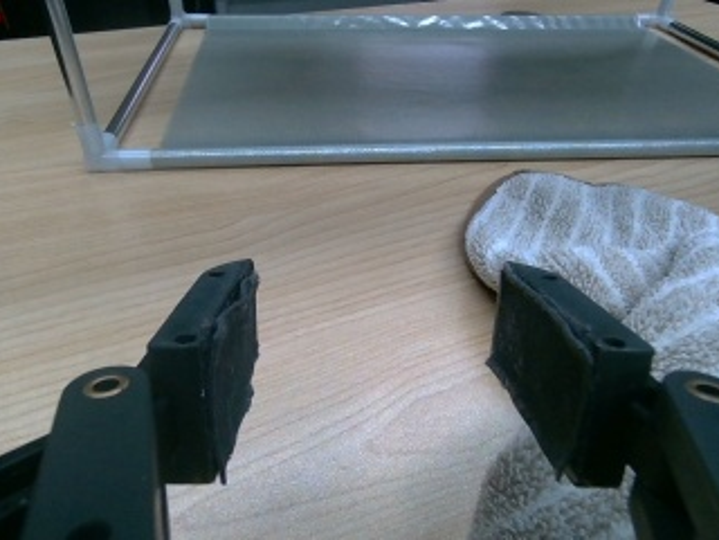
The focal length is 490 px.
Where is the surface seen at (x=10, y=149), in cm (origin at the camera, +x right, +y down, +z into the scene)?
(-20.2, -7.0, 26.7)

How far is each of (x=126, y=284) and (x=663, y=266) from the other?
0.219 metres

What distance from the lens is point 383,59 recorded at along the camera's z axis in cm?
40.4

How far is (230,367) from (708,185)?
11.80 inches

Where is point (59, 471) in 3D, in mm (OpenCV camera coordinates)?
(-32, 21, 50)

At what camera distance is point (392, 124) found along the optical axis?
1.030 ft

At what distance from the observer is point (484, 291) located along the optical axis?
20.5 centimetres

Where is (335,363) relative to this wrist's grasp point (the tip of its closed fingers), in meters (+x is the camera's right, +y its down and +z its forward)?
(-0.012, 0.026, 0.059)

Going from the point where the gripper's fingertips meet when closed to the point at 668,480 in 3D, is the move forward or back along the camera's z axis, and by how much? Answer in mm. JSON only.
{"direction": "back", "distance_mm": 48}

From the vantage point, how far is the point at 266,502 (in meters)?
0.134

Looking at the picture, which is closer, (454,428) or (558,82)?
(454,428)

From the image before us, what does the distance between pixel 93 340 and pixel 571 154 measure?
26.9cm

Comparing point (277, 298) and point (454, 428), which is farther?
point (277, 298)

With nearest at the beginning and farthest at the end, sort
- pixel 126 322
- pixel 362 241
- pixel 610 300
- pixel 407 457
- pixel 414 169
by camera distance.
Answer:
pixel 407 457
pixel 126 322
pixel 610 300
pixel 362 241
pixel 414 169

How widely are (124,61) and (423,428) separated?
1.216 ft

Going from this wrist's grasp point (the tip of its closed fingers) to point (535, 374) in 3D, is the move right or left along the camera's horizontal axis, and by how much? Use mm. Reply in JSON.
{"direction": "right", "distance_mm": 27}

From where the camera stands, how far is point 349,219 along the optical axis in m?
0.237

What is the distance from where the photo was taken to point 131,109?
0.306 m

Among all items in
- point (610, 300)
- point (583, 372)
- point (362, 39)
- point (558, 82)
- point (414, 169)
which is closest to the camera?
point (583, 372)

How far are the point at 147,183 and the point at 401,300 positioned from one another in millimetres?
150

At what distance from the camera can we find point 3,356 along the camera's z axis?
0.164 meters

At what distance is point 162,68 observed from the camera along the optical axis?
0.369 m

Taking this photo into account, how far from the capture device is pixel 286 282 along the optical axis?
0.659 ft

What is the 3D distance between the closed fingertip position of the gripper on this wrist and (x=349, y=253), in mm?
106

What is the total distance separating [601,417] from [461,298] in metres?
0.127

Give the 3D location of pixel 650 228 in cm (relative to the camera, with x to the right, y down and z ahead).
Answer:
(12.6, -1.8, 21.9)

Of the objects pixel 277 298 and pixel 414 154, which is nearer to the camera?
pixel 277 298
